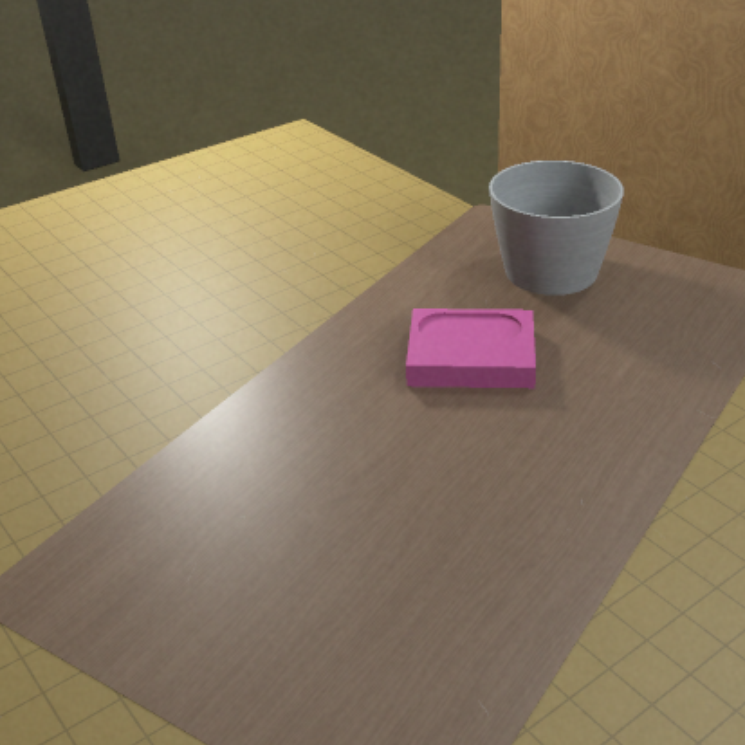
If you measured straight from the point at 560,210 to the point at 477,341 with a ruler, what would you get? 20.8 cm
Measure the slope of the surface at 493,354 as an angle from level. 0°
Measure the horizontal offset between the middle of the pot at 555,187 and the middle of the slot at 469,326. 14.4 cm
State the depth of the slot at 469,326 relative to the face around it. 0.3 cm
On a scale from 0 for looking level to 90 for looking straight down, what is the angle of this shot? 35°
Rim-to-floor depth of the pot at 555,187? 7.7 cm
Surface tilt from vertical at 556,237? 9°
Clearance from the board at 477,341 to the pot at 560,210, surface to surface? 5.3 cm
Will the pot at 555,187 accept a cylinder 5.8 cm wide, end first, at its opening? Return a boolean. true
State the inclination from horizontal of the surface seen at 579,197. 79°
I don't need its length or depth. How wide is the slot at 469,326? 4.1 cm
